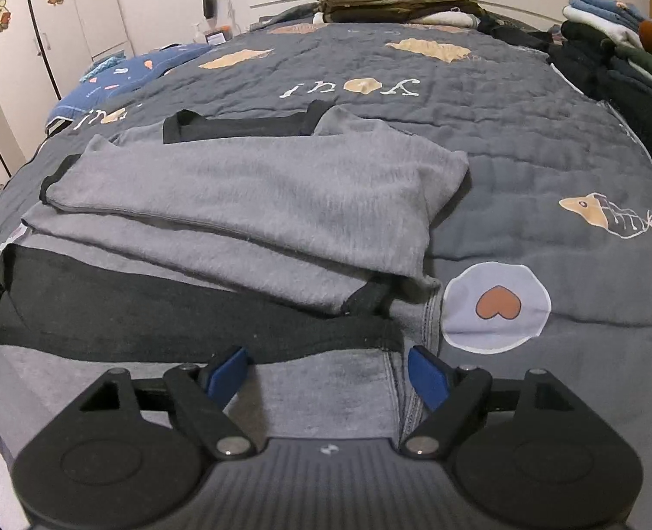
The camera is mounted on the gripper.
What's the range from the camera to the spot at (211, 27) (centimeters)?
158.2 centimeters
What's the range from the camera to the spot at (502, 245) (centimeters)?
19.6 centimeters
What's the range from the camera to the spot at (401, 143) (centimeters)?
24.9 centimeters
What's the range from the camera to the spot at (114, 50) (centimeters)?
161.5 centimeters
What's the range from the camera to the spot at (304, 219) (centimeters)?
20.9 centimeters
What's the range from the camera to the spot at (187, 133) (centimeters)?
36.1 centimeters
